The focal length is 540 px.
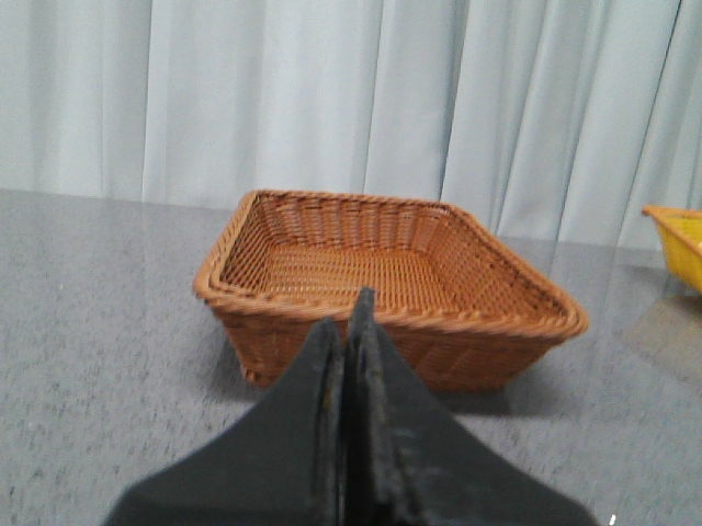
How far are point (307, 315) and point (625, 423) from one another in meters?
0.215

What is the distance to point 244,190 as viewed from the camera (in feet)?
2.561

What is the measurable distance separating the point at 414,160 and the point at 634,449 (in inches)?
20.67

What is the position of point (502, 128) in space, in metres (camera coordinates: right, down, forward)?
(0.216, -0.158, 0.773)

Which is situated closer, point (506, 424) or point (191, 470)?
point (191, 470)

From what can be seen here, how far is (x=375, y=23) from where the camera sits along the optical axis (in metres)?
0.722

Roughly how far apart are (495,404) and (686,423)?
124 millimetres

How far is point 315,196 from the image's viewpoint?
0.608 m

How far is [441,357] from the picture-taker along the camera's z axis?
12.87 inches

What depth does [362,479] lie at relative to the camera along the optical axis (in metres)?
0.076

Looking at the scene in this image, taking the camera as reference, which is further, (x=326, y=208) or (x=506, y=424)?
(x=326, y=208)

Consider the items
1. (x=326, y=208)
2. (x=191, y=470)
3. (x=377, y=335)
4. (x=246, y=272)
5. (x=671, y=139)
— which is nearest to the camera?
(x=191, y=470)

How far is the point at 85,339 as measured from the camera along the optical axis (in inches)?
14.69

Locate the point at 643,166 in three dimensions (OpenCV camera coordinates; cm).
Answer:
(43.0, -10.7, 80.1)

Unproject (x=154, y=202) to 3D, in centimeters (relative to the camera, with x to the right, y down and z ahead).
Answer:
(-28.4, -5.3, 77.6)

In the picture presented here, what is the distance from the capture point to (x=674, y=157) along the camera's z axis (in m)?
0.821

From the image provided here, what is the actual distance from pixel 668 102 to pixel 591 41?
0.142 meters

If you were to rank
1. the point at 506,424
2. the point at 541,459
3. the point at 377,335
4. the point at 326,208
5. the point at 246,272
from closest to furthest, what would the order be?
the point at 377,335 → the point at 541,459 → the point at 506,424 → the point at 246,272 → the point at 326,208

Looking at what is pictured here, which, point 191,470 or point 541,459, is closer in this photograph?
point 191,470

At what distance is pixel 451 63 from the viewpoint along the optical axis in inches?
29.55

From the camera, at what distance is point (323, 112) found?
75.2 cm

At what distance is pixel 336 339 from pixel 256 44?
2.247 ft

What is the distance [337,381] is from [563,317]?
273 millimetres
